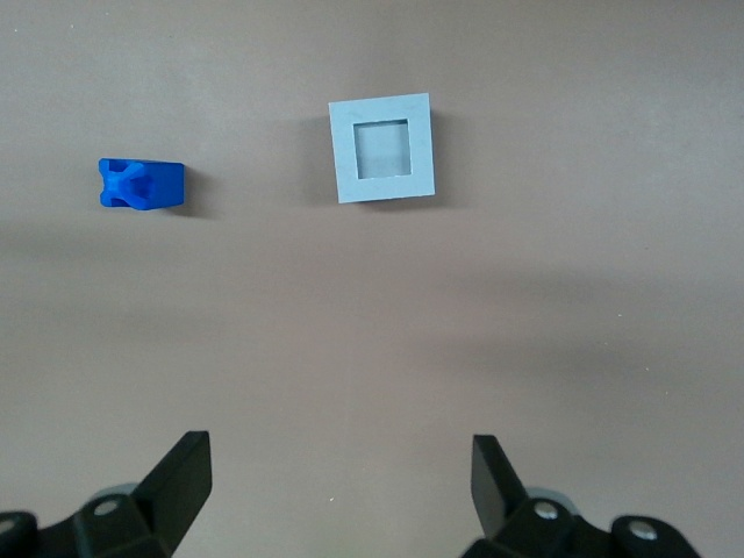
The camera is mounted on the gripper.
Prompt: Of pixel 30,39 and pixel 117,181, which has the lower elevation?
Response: pixel 30,39

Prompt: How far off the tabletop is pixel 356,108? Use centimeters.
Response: roughly 8.0 cm

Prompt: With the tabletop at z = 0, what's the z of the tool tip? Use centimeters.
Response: roughly 36.5 cm

